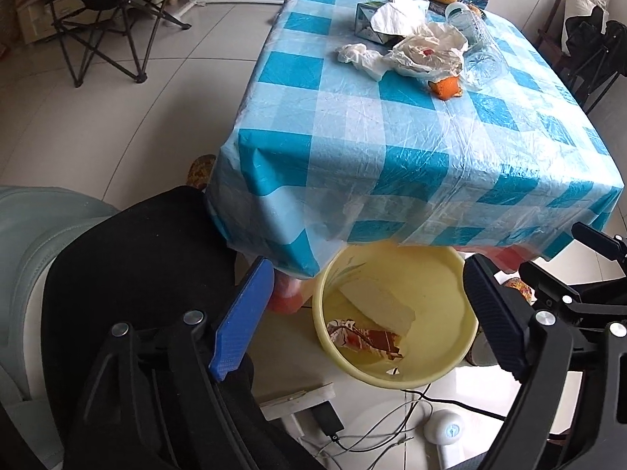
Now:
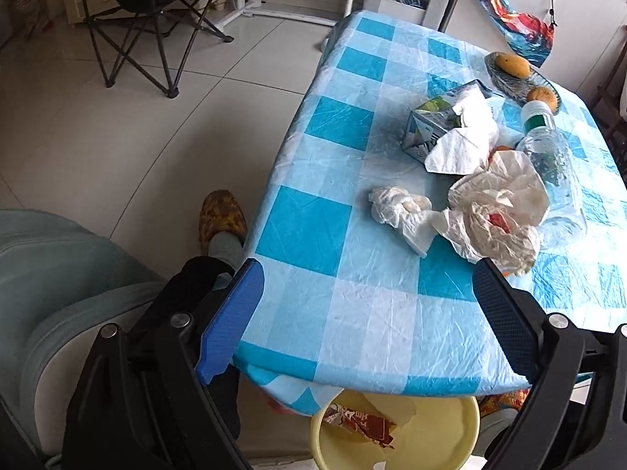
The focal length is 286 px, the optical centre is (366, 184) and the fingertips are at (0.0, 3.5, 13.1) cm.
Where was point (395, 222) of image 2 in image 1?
[356, 59]
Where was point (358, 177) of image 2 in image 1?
[325, 46]
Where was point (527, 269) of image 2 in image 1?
[457, 71]
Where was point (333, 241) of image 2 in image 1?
[313, 74]
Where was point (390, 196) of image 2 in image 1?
[349, 46]
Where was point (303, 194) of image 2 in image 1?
[288, 54]
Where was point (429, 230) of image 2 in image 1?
[381, 65]
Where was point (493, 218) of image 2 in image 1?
[427, 51]
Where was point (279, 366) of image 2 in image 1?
[281, 145]
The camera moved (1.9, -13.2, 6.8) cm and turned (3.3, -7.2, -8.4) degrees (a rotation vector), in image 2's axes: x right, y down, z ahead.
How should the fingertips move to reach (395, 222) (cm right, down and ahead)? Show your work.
Same point in image 1: (356, 59)
Lens distortion: too large to triangulate
Estimated depth ~ 19.6 cm
Right of the camera = (x - centre x) * depth / focal length = (395 - 366) * 19.6 / 286 = 2.0 cm
Down from the camera = (y - centre y) * depth / focal length = (222 - 184) * 19.6 / 286 = 2.6 cm
Offset = (right, down, depth) - fingertips = (2.0, 2.6, 19.6) - (0.0, 3.5, 13.1) = (2.0, -0.9, 6.5) cm
Would closing now pinch that exact spot? no
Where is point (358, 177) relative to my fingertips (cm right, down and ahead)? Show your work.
Same point in image 1: (325, 46)
Lens distortion: too large to triangulate
Estimated depth ~ 22.7 cm
Right of the camera = (x - centre x) * depth / focal length = (358 - 366) * 22.7 / 286 = -0.6 cm
Down from the camera = (y - centre y) * depth / focal length = (177 - 184) * 22.7 / 286 = -0.6 cm
Offset = (right, down, depth) - fingertips = (-0.6, -0.6, 22.7) - (0.0, 3.5, 13.1) = (-0.6, -4.1, 9.6) cm
Would closing now pinch that exact spot? no
